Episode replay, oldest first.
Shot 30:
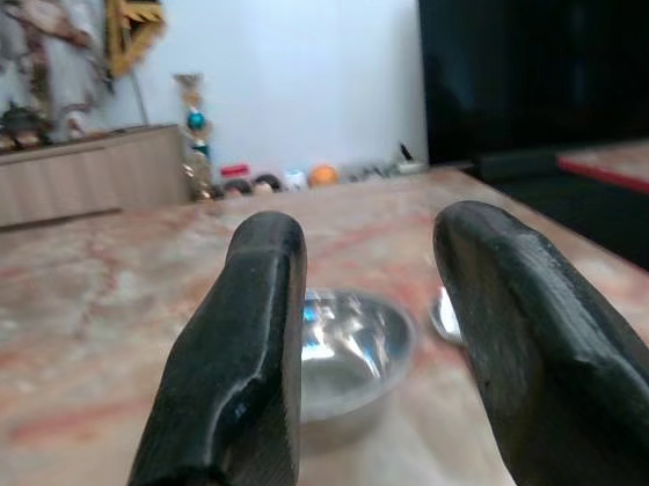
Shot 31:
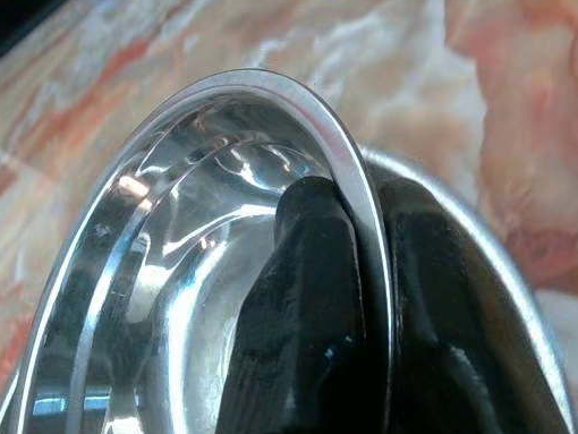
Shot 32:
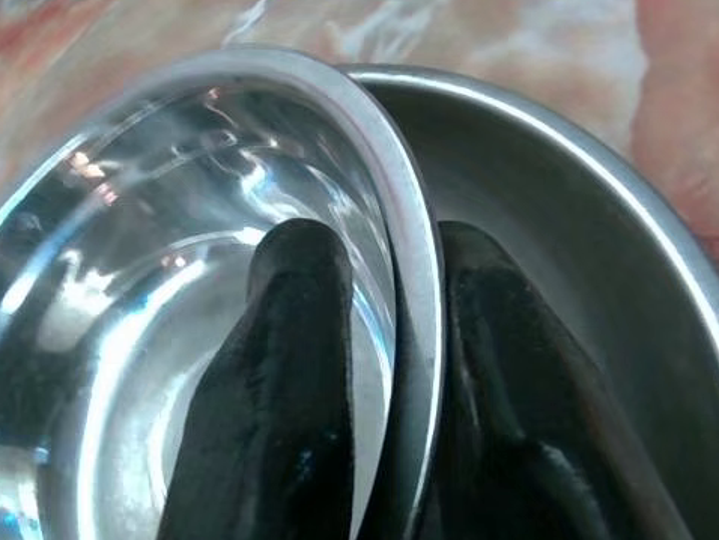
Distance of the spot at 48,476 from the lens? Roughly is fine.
approx. 0.15 m
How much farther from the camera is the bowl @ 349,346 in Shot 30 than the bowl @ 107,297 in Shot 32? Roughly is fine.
0.16 m
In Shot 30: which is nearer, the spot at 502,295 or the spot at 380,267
the spot at 502,295
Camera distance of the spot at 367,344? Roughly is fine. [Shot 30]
approx. 0.31 m
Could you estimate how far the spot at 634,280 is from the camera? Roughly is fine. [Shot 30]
approx. 0.41 m
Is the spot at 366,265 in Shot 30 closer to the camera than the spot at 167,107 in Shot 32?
no
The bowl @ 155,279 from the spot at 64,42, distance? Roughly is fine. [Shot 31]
approx. 0.56 m
